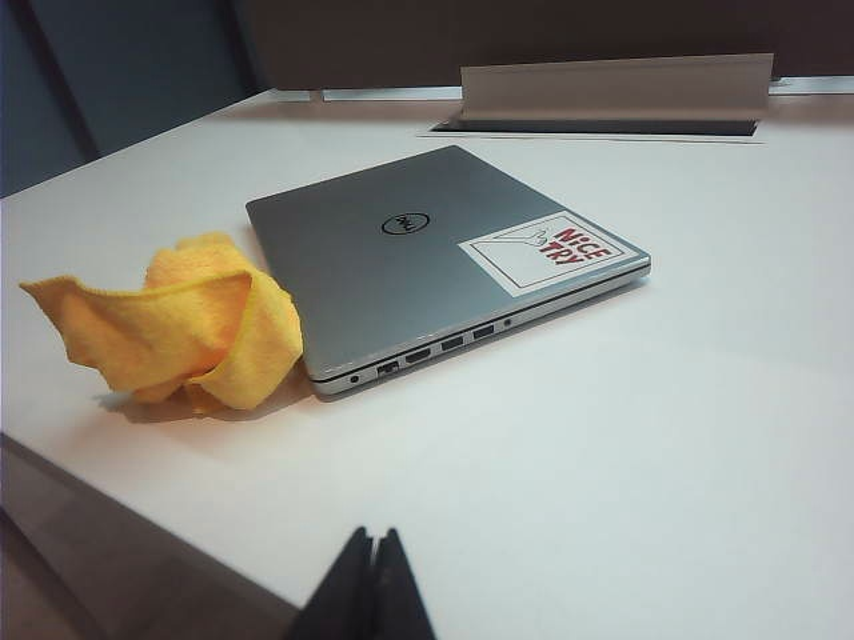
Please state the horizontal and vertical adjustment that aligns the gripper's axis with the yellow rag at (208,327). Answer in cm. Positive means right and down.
[-11.9, 9.7]
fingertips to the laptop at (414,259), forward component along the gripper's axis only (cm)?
33.1
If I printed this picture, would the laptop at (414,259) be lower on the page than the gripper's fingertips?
no
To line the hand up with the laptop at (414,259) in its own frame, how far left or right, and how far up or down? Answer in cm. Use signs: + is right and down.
[-1.3, 11.0]
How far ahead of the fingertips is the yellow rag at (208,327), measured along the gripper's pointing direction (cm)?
21.7
